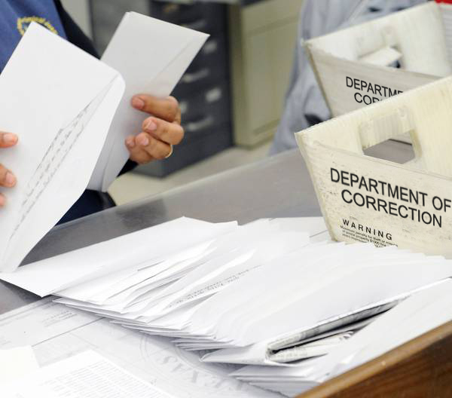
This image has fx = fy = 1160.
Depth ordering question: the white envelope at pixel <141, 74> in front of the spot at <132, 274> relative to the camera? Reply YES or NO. NO
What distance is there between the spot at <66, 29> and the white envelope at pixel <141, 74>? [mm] 263 millimetres
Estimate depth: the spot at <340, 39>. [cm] 169.5 centimetres
